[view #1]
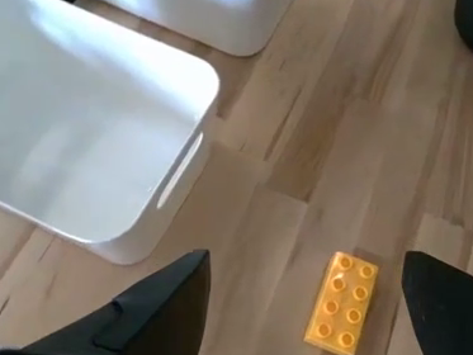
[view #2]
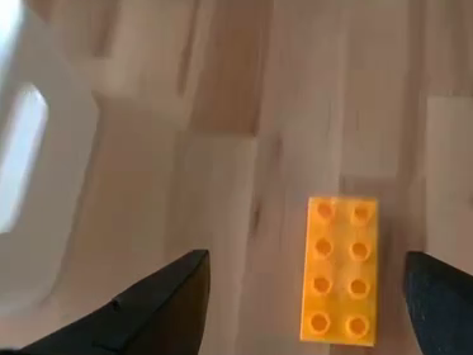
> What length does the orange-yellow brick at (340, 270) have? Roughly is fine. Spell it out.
sixty-three millimetres
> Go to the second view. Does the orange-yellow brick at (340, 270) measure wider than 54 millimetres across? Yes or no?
no
